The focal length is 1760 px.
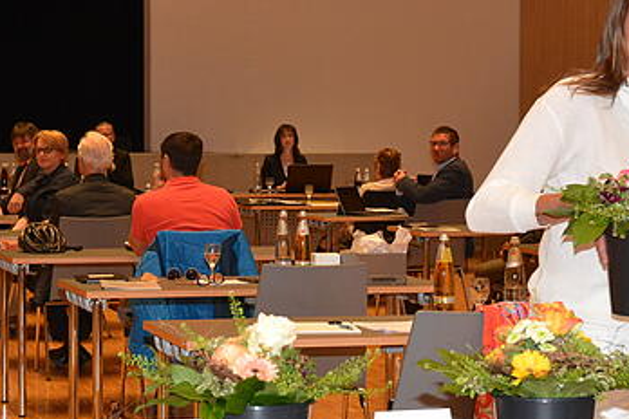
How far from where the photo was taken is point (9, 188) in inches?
468

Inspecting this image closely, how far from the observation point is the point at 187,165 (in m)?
7.62

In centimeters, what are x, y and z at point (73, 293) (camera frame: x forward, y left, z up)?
(685, 93, -33)

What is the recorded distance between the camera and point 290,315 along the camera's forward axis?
19.8 feet

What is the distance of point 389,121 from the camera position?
18185mm

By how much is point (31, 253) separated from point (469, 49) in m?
10.8

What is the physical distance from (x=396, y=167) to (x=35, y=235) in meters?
6.07

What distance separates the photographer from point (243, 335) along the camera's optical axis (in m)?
2.50

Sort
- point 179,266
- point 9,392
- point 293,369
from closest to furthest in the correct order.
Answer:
point 293,369 → point 179,266 → point 9,392

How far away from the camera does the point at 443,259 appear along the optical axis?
5.99 meters

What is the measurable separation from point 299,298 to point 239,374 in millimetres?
3676

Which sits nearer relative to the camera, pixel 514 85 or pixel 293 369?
pixel 293 369

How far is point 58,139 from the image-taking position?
10.4 meters

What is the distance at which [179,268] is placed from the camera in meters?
7.10

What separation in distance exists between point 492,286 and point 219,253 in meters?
3.86

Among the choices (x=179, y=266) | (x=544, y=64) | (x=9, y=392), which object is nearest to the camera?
(x=179, y=266)

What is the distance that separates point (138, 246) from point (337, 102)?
412 inches

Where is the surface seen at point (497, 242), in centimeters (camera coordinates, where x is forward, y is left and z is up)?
(1303, -136, -25)

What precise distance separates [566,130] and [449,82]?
15358mm

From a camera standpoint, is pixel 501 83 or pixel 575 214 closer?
pixel 575 214

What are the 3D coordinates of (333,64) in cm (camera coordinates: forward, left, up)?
(1806, -19, 149)

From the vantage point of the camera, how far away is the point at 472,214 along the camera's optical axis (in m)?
3.08
